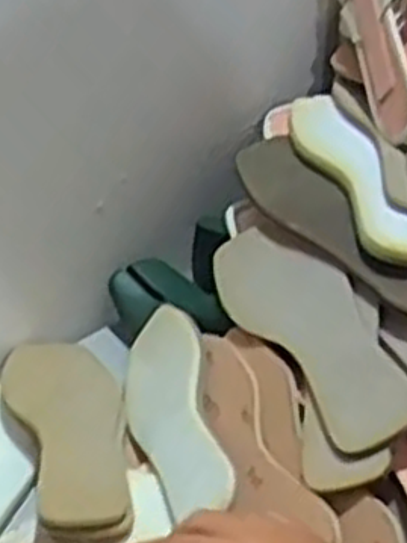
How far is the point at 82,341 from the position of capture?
896 millimetres

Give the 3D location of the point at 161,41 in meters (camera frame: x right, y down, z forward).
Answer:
(-0.032, -0.178, 0.797)

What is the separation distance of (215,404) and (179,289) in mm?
200

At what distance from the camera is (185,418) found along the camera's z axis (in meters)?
0.728

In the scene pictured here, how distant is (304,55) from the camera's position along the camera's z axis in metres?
0.922

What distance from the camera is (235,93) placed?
0.881 metres

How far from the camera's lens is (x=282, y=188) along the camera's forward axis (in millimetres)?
794

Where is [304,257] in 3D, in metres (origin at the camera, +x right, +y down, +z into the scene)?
(0.075, -0.010, 0.750)

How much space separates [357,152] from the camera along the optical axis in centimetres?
81.0

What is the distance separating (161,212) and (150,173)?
41 millimetres

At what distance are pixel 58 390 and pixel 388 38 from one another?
373mm

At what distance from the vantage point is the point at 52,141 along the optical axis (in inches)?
31.37

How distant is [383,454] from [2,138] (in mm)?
368

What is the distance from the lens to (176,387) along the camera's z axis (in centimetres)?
76.0

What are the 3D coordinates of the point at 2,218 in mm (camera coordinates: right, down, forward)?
(-157, -41, 805)

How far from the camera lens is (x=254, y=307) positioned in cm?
75.1

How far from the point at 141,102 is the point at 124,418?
0.251 meters

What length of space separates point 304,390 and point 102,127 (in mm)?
274
